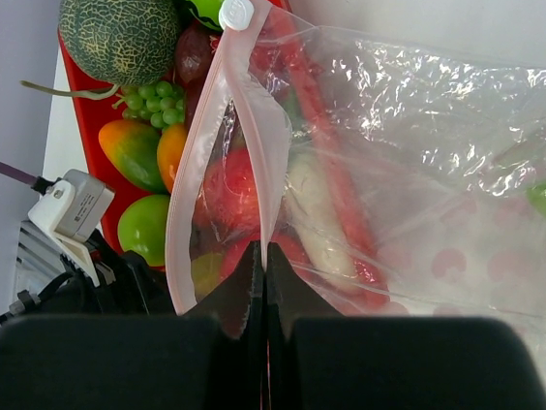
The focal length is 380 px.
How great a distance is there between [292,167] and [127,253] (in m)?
0.15

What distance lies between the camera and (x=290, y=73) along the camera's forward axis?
12.14 inches

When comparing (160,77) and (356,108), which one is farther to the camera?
(160,77)

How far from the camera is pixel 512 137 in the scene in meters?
0.28

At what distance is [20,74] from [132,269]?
55.6 centimetres

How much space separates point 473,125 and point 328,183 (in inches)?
4.76

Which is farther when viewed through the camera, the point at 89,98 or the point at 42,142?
the point at 42,142

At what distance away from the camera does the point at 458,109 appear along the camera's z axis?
0.30 metres

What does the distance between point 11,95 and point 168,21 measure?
1.346ft

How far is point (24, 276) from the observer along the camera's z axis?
2.285 ft

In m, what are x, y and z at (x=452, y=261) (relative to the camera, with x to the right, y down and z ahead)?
(0.145, 0.045, 0.306)

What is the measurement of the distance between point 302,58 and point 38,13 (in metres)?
0.55

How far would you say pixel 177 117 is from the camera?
0.42 meters

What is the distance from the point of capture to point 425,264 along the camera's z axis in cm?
31.2

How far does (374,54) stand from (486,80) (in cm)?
9.3

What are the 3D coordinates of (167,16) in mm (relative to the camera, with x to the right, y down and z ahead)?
(-105, -188, 374)

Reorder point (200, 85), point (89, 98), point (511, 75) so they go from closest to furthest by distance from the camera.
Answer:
point (511, 75), point (200, 85), point (89, 98)

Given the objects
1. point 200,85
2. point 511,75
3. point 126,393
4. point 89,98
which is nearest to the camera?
point 126,393

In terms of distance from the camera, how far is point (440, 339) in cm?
3.3

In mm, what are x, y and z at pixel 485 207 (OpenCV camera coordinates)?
(165, 2, 294)

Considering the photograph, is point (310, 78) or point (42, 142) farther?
point (42, 142)

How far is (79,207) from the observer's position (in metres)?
0.25

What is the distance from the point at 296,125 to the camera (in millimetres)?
322
